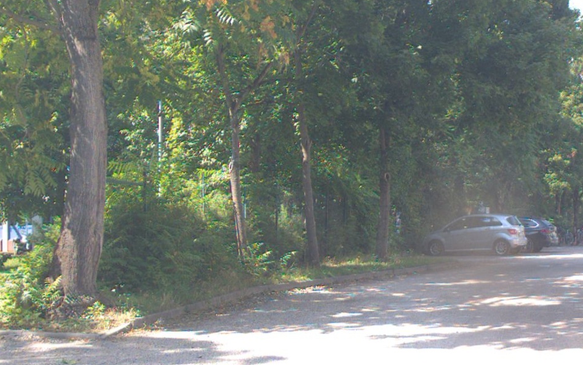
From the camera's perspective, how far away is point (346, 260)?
1064 inches

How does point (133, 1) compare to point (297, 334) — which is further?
point (133, 1)

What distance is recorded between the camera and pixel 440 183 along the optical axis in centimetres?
3922

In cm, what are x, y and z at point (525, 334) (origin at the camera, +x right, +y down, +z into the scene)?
(290, 180, 1211)

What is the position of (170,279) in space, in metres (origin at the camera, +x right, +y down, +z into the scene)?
(-1.85, 1.42, 15.39)

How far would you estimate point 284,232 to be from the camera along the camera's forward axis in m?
24.9

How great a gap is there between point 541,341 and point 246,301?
6.47 m

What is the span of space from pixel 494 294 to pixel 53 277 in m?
8.03

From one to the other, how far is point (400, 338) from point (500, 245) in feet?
89.9

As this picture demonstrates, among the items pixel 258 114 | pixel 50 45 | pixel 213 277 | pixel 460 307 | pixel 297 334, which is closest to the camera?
pixel 297 334

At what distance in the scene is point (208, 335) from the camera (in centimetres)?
1258

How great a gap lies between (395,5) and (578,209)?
1752 inches

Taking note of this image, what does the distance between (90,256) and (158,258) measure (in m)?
2.64

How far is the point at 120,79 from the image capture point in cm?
1547

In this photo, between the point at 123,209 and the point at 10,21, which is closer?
the point at 10,21

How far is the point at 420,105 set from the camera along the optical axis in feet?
81.2

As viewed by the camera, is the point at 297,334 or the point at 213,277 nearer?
the point at 297,334

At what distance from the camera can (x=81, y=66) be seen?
512 inches

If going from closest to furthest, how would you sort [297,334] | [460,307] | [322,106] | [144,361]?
[144,361] → [297,334] → [460,307] → [322,106]

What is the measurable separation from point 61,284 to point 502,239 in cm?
2797

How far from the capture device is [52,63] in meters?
14.1

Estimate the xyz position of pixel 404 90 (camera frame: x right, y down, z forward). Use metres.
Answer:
(2.85, -2.21, 24.80)

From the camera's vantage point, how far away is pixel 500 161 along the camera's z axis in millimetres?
44335
